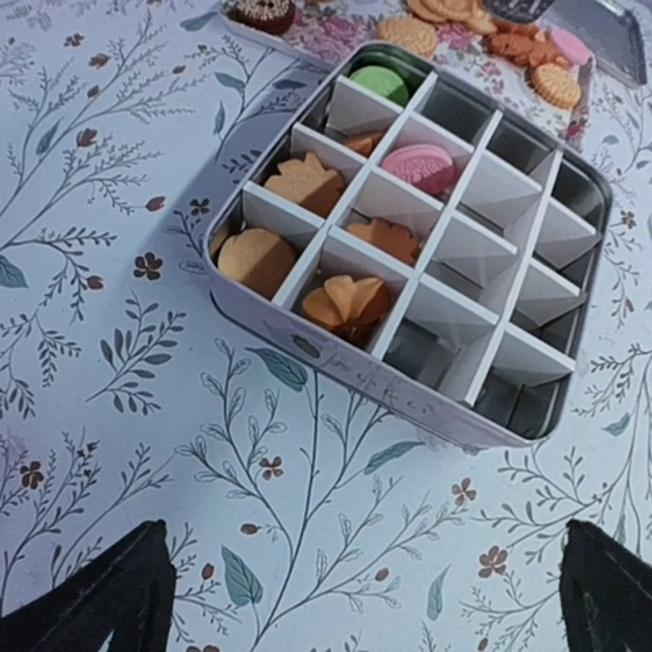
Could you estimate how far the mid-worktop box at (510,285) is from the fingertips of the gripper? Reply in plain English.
From the fingertips, the distance to the mid-worktop box comes to 15.6 centimetres.
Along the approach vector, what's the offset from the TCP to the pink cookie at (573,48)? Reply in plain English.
To be level with the pink cookie at (573,48), the gripper must still advance 36.6 centimetres.
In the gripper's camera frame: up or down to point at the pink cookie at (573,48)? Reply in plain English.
To line up on the pink cookie at (573,48), the camera view shows the gripper should go up.
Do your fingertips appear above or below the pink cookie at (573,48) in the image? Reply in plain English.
In the image, the fingertips are below the pink cookie at (573,48).
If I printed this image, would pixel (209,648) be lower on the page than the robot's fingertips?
Yes.
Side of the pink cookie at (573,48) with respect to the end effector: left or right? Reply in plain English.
For alignment with the pink cookie at (573,48), the direction of travel is right.
